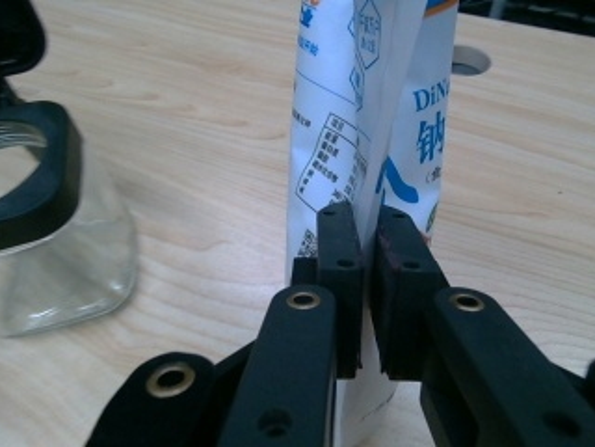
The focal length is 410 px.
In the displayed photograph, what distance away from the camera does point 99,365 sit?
0.647 feet

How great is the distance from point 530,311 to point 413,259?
151 millimetres

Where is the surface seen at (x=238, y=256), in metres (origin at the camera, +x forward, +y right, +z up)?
(0.230, -0.032, -0.018)

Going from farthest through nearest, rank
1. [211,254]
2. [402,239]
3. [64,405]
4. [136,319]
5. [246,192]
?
[246,192], [211,254], [136,319], [64,405], [402,239]

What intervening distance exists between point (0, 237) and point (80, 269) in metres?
0.080

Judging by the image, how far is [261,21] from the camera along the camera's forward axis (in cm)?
40.2

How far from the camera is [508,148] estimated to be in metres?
0.266

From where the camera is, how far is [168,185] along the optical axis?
0.269 metres

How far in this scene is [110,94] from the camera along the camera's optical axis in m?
0.341

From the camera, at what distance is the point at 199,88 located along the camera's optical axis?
0.337 metres

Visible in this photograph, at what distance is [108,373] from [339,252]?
0.526 ft

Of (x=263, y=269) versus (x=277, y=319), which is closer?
(x=277, y=319)

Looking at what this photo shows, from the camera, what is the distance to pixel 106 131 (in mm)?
311

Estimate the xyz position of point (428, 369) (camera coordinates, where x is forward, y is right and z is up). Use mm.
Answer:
(73, 24, -27)

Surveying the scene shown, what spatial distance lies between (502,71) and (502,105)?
0.154 ft

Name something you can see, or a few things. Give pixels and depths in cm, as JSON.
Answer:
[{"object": "jar", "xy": [21, 231], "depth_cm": 15.6}]

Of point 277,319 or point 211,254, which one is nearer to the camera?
point 277,319

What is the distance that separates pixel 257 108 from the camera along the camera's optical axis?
1.028 feet
